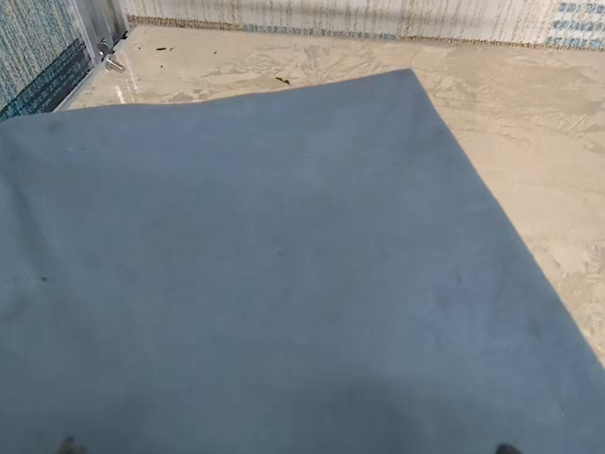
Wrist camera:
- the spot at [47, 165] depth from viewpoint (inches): 7.7
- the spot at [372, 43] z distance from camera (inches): 14.9
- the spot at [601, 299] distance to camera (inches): 8.1
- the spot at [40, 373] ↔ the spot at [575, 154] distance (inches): 12.6
